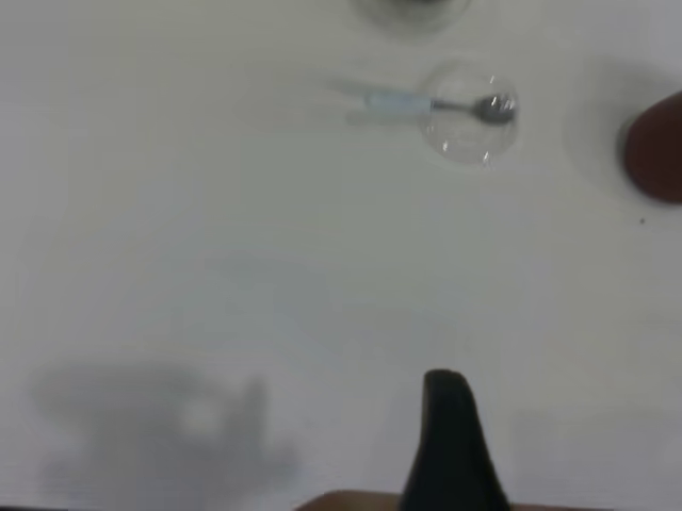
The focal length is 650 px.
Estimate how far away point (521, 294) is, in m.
0.52
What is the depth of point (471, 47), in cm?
54.7
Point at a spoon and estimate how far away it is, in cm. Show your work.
Position in the image: (496, 109)
Opposite edges: (366, 106), (517, 109)
Size in pixels = sqrt((517 - 366)^2 + (109 - 106)^2) = 151 px
True size: about 12.8 cm
Distance from the camera = focal length * true size / size in pixels = 650 * 12.8 / 151 = 55.1 cm
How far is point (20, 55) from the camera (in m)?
0.46
